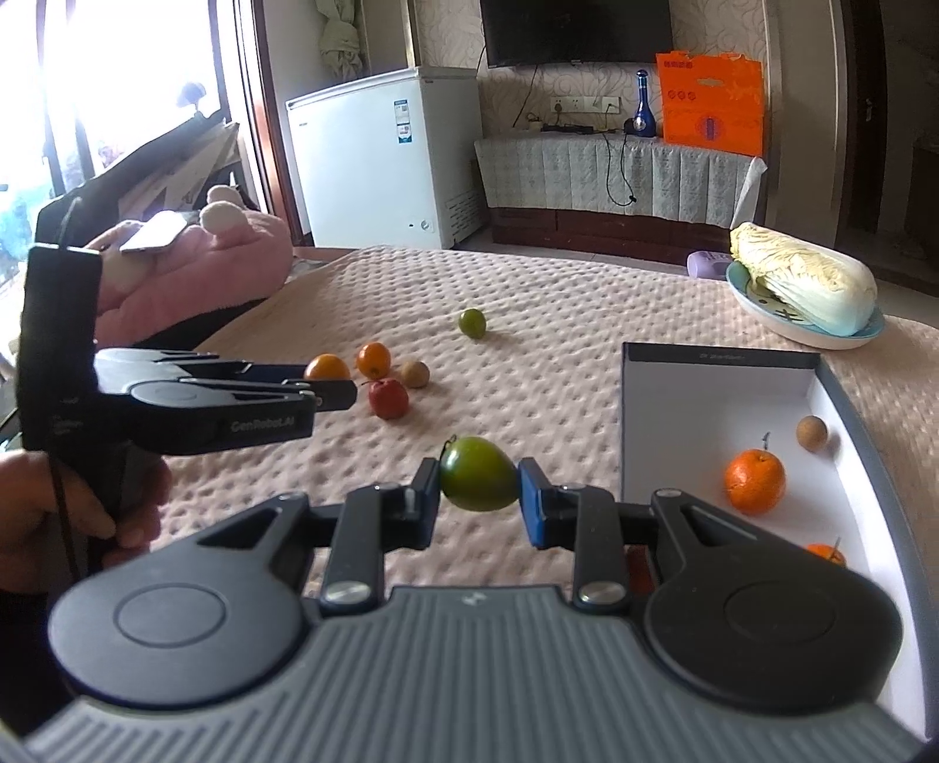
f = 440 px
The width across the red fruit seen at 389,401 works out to 1.2 inches.
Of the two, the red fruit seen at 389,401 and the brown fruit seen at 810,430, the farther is the red fruit.
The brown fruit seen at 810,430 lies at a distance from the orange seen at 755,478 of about 3.3 inches.
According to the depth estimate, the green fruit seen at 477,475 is 5.1 inches from the camera.
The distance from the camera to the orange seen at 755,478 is 8.0 inches.
